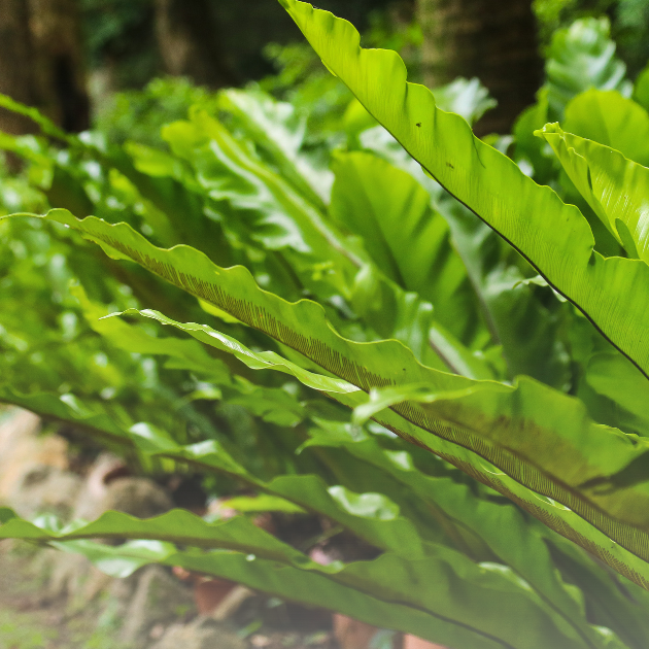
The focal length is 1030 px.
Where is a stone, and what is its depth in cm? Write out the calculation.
Pixel: (120, 492)
Edges: (83, 487), (172, 501)
Size in the image = √((172 − 83)² + (501 − 487)²) = 90 px
Actual size ≈ 17.9 cm
Distance from the camera = focal length × actual size ÷ size in the image = 1030 × 17.9 ÷ 90 = 204.9 cm
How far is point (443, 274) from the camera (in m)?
1.203
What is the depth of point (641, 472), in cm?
69.3
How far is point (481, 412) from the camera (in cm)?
68.8
